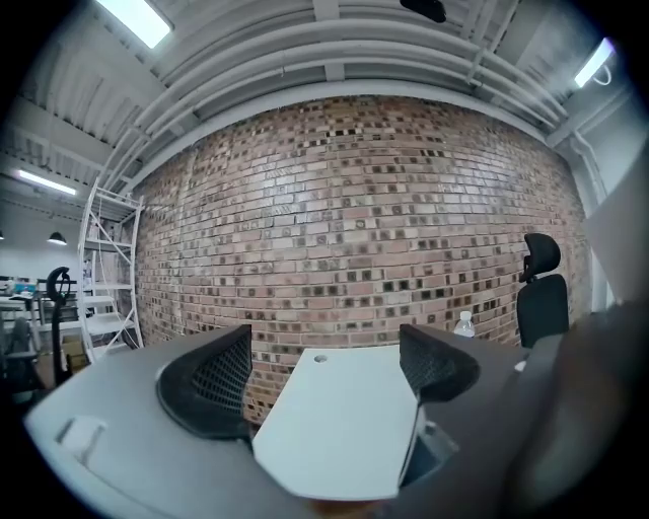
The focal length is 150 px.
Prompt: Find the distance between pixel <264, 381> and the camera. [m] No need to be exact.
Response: Close to 0.67 metres.

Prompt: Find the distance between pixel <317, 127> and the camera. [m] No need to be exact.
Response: Close to 0.77 metres.

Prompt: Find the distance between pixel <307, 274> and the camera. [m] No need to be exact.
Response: Close to 0.70 metres.

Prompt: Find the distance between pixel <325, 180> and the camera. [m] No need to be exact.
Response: Close to 0.73 metres.

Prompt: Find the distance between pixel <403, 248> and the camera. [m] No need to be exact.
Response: Close to 0.66 metres.

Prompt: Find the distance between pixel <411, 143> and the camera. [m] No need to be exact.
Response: Close to 0.69 metres.

